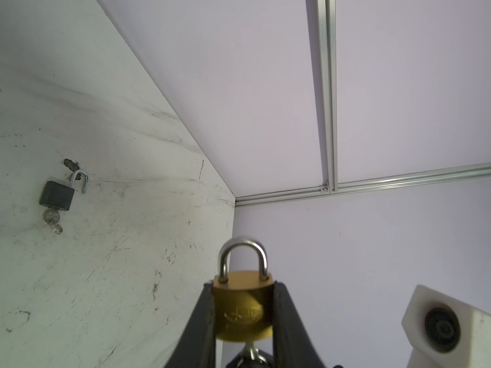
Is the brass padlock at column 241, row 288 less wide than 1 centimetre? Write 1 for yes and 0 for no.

0

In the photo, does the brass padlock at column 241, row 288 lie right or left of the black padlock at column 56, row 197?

right

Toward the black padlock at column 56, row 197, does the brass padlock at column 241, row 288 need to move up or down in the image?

up

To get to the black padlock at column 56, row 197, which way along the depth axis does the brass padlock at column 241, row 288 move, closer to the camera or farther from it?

farther

